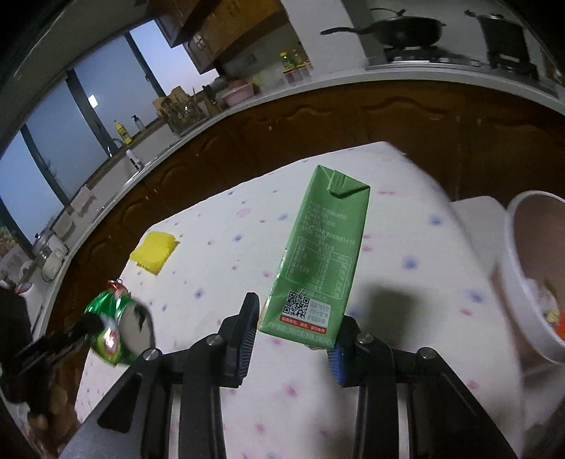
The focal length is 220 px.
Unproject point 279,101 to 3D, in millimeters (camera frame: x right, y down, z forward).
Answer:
(-32, -672, 880)

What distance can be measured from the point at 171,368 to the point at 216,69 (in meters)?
2.39

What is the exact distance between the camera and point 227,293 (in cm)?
25.2

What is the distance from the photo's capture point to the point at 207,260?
1.036ft

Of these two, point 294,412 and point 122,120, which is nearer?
point 294,412

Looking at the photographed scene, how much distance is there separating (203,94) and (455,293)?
76.60 inches

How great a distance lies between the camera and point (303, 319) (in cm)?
7.9

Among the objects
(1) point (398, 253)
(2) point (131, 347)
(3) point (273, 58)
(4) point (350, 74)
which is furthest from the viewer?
(3) point (273, 58)

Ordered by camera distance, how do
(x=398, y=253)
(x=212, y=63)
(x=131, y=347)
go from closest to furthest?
(x=131, y=347), (x=398, y=253), (x=212, y=63)

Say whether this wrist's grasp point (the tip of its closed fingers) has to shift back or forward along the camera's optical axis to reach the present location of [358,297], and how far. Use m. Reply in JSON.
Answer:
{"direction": "forward", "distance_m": 0.054}

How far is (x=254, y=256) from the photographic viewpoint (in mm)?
278

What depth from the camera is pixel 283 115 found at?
93.5 cm

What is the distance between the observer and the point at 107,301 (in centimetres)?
13.7

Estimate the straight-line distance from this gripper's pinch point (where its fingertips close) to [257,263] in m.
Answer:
0.14

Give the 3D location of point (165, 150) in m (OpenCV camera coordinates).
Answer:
(-0.879, -0.666, 1.296)

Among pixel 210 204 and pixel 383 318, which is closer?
pixel 383 318

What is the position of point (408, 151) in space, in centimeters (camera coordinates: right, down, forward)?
(42.4, -31.7, 62.2)

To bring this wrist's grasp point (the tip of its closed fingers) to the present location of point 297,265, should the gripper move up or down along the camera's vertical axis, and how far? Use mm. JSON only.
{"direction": "up", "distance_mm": 27}

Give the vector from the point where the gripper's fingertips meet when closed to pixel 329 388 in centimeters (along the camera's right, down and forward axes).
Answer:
(3.2, 7.6, 0.9)

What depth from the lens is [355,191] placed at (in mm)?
105

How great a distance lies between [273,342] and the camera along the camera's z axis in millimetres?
186

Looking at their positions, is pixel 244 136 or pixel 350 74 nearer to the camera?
pixel 350 74

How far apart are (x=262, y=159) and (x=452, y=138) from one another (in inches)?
44.70

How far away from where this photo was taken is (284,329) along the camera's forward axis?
0.08 meters

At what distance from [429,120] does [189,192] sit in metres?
1.31

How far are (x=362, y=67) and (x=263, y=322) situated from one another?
40.94 inches

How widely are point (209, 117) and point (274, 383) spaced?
72.74 inches
